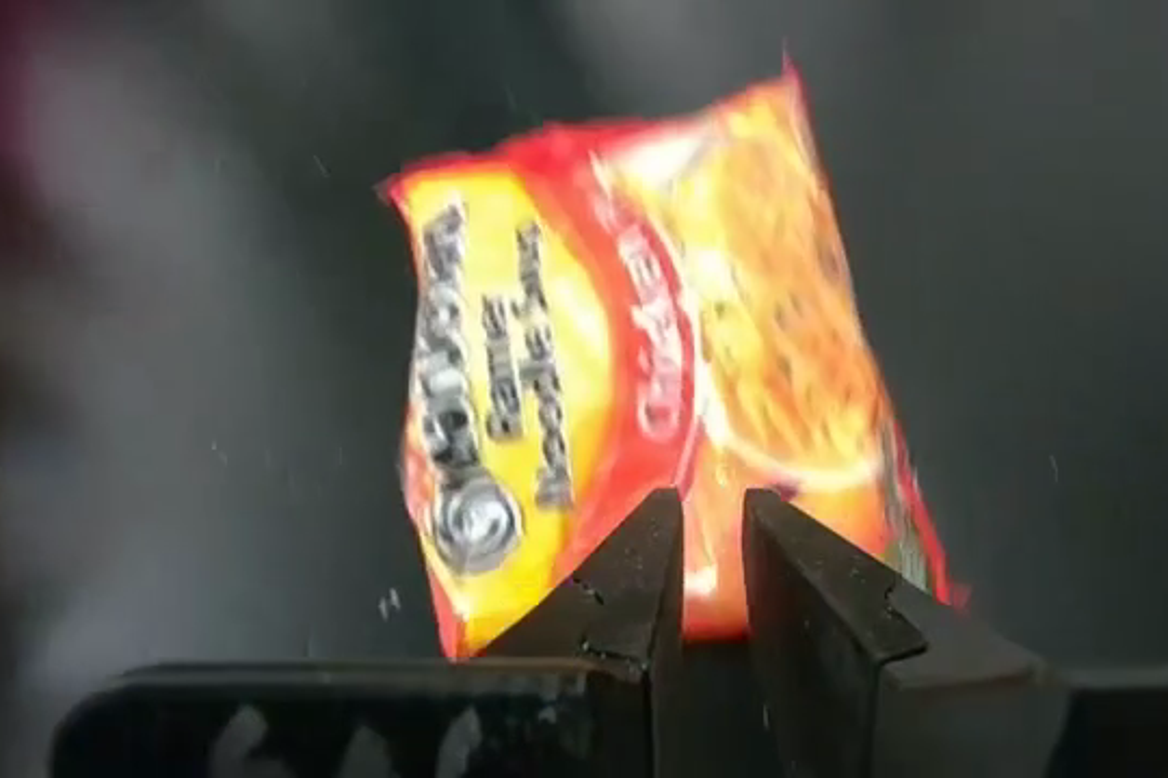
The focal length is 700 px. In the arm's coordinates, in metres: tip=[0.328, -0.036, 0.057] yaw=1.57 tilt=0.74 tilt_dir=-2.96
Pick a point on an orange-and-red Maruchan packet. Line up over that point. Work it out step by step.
Orange-and-red Maruchan packet: pixel (645, 359)
Where the gripper would land: (726, 550)
Offset right in the image ≈ -0.015 m
Offset up in the image ≈ 0.038 m
Image right, in the arm's axes = (cos(yaw), sin(yaw)) = (cos(1.57), sin(1.57)) = (0.001, 1.000)
Image up, in the arm's axes = (-sin(yaw), cos(yaw)) = (-1.000, 0.001)
Move = offset right · image right + offset up · image up = -0.015 · (0.001, 1.000) + 0.038 · (-1.000, 0.001) = (-0.038, -0.015) m
Goal = tip + move = (0.328, -0.036) + (-0.038, -0.015) = (0.290, -0.051) m
Length of the move = √((-0.038)² + (-0.015)²) = 0.041 m
Lined up already (within 0.02 m)? 0.041 ≥ 0.02, so no
